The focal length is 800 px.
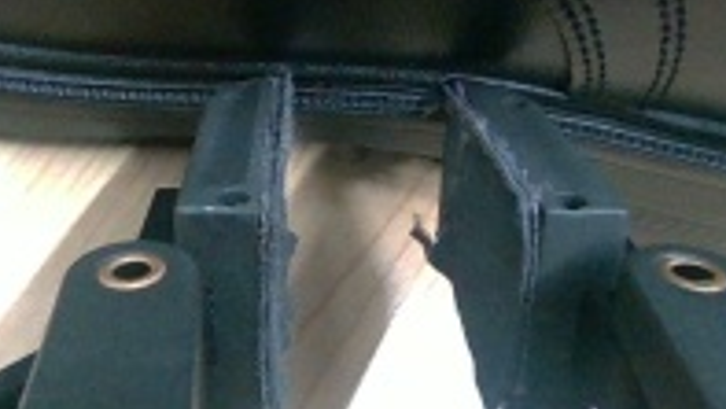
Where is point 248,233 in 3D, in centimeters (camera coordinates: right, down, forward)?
(-1.0, 0.3, 7.2)

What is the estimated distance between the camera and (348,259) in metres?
0.14

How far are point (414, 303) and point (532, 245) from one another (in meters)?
0.06

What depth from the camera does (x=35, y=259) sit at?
0.396 ft

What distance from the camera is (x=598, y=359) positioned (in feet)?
0.26

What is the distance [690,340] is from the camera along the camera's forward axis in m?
0.07

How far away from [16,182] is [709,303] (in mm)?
94

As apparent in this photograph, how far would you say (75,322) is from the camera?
0.206 feet

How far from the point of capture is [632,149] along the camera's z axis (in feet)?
0.35

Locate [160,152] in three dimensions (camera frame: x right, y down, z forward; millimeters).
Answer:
(-31, -8, 118)

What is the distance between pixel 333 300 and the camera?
0.445ft

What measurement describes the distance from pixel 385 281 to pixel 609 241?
0.07 metres

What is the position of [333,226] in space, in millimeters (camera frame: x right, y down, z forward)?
(-5, 4, 140)

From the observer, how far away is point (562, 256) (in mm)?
77

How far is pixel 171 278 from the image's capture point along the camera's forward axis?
0.07m
